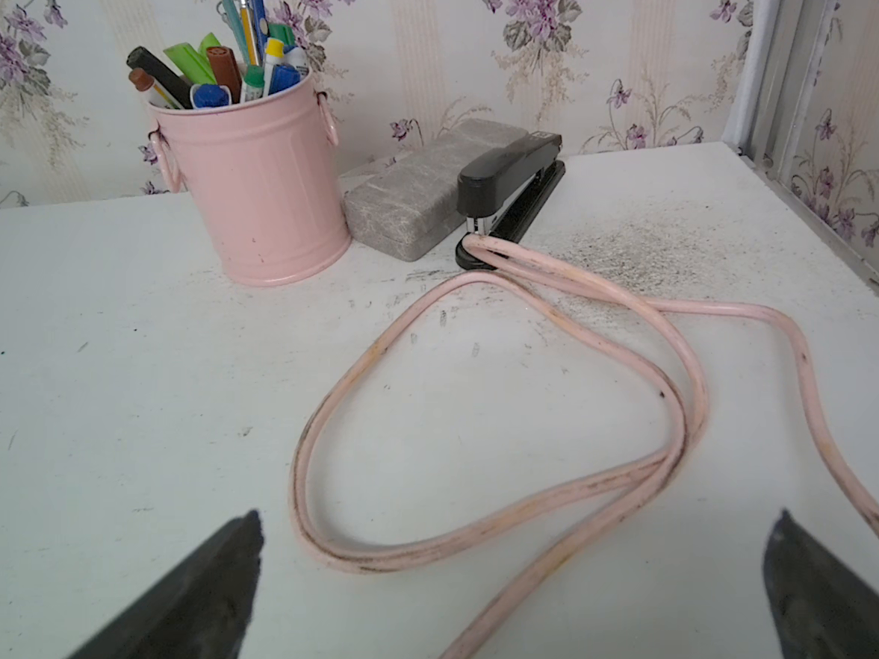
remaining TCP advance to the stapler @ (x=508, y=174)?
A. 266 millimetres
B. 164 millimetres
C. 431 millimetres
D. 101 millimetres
A

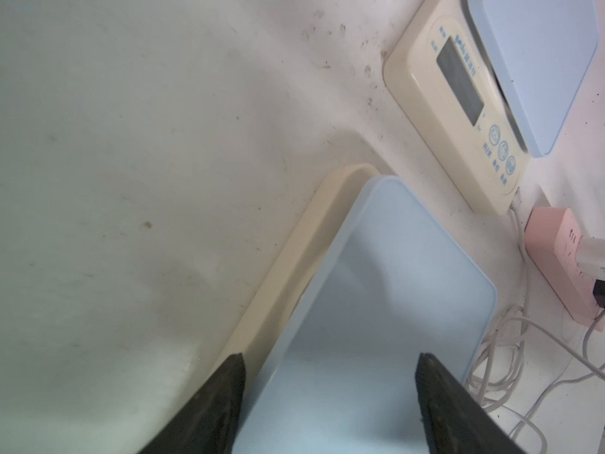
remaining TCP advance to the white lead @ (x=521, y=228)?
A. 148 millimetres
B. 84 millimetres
A

